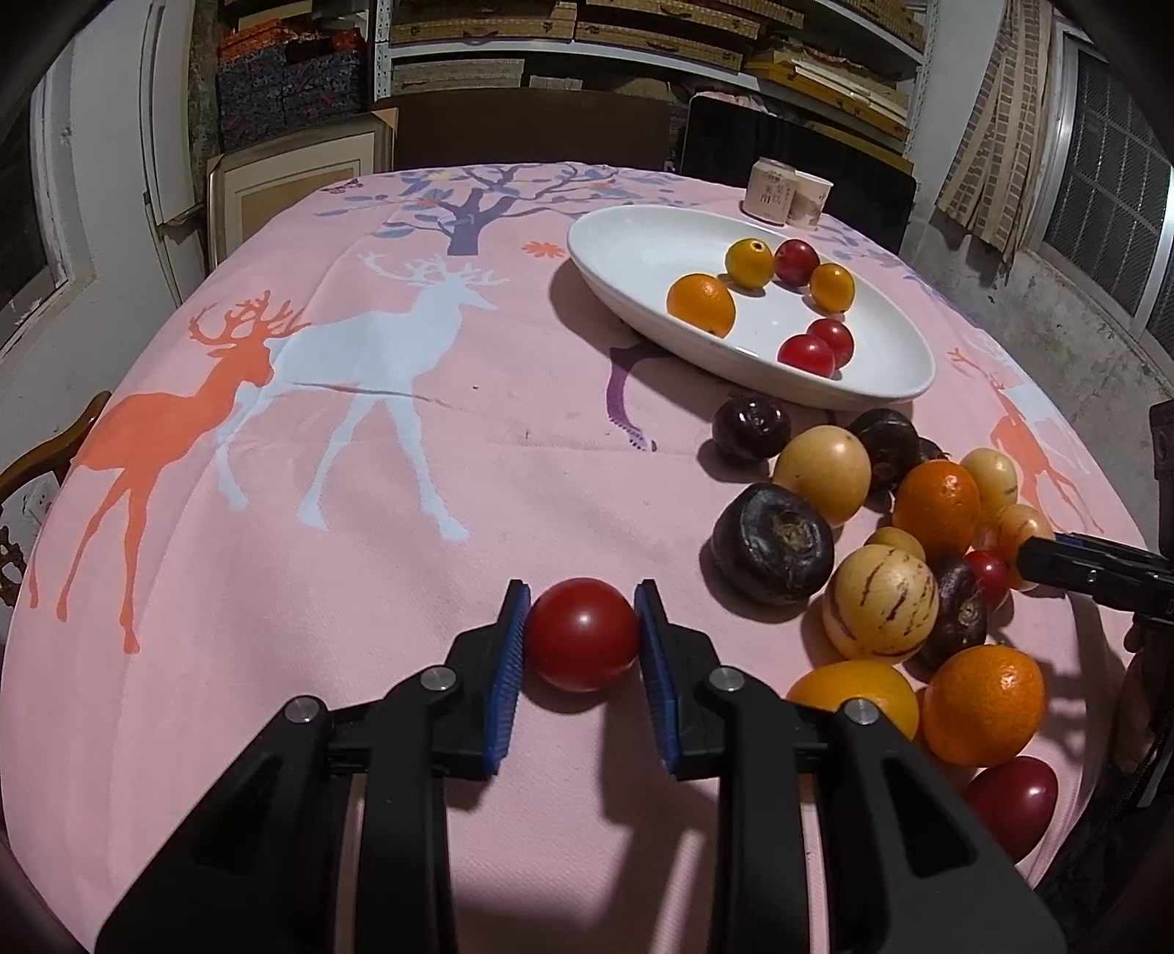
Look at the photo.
Since the paper cup at (813, 190) won't move, the cherry tomato at (580, 641) must go to the right in the image to meet it.
Since the orange at (939, 505) won't move, the cherry tomato at (580, 641) must go to the right in the image to meet it.
The way the orange at (939, 505) must go, vertically in the frame, to land at the paper cup at (813, 190) is up.
The cherry tomato at (580, 641) is the target; the vertical direction the paper cup at (813, 190) needs to travel in the image is down.
Pushing the paper cup at (813, 190) to the orange at (939, 505) moves it, in depth from the camera, closer
Pushing the paper cup at (813, 190) to the cherry tomato at (580, 641) moves it, in depth from the camera, closer
